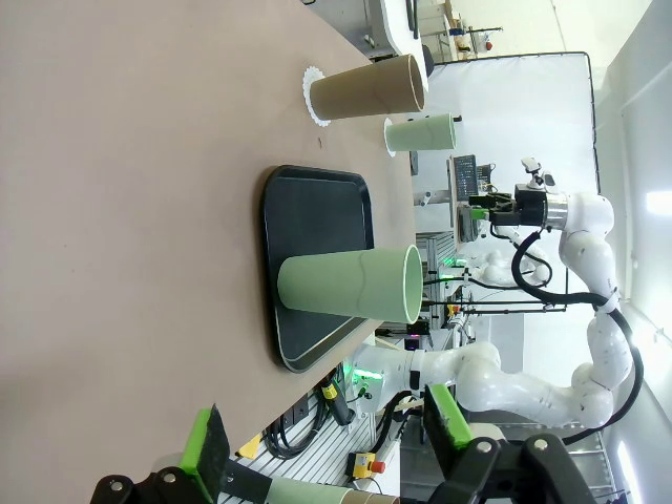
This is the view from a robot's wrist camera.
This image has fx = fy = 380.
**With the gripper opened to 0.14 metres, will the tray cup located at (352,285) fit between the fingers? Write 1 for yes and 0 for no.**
1

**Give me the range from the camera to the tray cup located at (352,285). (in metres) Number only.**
0.403

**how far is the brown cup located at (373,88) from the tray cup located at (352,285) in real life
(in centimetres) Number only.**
27.9

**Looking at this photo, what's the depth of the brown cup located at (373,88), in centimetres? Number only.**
48.8

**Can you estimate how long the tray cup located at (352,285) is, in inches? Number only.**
6.9

